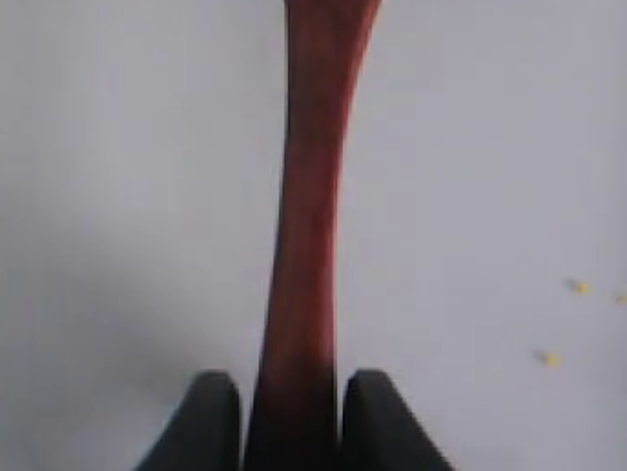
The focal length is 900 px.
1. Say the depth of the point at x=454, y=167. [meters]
0.148 m.
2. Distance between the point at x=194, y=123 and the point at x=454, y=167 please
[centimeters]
4.3 cm.
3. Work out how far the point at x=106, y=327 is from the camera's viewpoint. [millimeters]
138 mm.
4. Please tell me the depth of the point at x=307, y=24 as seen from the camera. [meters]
0.103 m.
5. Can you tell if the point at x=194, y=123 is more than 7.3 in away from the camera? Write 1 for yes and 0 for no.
0
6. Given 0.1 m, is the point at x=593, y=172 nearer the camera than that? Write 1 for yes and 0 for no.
0
